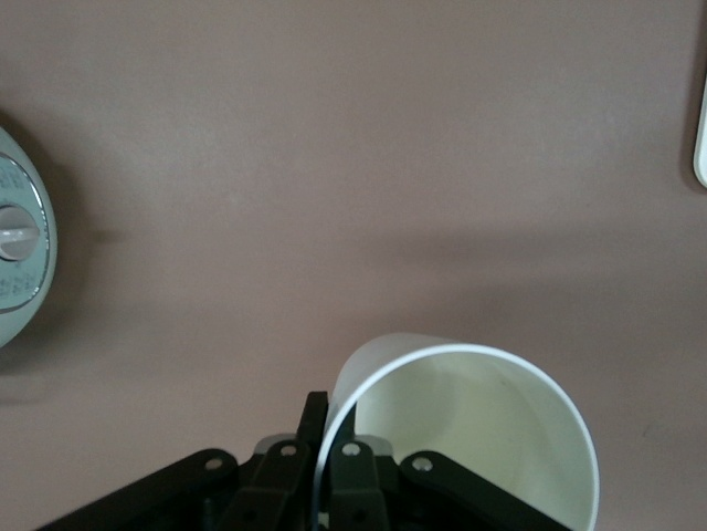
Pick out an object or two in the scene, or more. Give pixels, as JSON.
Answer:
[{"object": "glass lid", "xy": [13, 249]}]

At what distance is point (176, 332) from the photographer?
0.413 metres

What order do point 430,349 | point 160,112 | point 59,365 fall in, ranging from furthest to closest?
point 59,365, point 160,112, point 430,349

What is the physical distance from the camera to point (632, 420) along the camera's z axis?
458 mm

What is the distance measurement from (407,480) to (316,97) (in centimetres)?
35.1

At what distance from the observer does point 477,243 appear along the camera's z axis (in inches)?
16.38

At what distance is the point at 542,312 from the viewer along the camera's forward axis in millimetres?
431

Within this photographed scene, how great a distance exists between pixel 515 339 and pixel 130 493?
39.9 centimetres

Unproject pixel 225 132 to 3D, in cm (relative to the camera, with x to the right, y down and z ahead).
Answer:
(-11.8, -12.5, 38.6)

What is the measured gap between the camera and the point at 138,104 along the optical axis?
1.238ft

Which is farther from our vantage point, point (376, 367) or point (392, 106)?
point (392, 106)

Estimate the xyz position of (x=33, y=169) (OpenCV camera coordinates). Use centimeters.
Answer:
(-27.0, -8.4, 35.4)

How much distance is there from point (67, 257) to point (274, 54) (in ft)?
0.873

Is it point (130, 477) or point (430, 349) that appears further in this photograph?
point (130, 477)

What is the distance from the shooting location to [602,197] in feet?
1.364

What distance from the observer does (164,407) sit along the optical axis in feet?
1.395

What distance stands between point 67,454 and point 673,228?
65.0 cm

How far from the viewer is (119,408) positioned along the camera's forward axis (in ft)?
1.388
